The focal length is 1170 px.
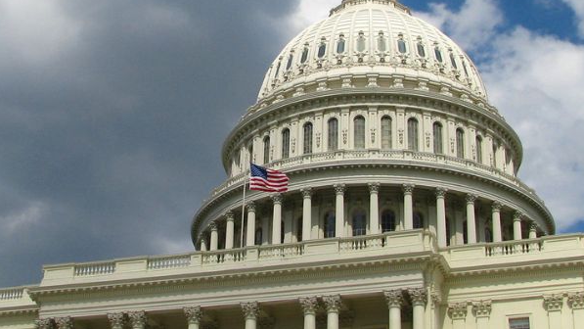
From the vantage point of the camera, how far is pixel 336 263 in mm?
60663

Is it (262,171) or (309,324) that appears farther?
(262,171)

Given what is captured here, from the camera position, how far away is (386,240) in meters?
61.3

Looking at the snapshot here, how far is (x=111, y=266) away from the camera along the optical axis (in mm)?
66546

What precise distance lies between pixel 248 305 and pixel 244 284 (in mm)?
1355

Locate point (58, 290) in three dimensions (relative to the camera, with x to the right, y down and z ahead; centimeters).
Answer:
(-1327, 715, 6596)

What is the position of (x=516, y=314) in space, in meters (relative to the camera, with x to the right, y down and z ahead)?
(11.43, 7.69, 60.83)

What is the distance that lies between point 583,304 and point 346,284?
38.7 ft

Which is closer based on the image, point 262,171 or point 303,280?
point 303,280

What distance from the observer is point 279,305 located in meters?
62.6

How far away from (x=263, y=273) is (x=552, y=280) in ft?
48.6

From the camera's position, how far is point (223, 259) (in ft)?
213

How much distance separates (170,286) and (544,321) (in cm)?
1976

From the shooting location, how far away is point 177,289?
63.8 meters

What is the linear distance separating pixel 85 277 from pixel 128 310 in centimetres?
381

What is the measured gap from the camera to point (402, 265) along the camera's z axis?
196 ft

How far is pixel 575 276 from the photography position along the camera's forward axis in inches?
2369

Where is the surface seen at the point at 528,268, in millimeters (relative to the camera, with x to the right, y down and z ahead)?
(12129, 5353, 61054)

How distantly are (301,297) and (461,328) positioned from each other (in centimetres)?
841

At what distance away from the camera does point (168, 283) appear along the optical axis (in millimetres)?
63761

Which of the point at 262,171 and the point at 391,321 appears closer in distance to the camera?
the point at 391,321
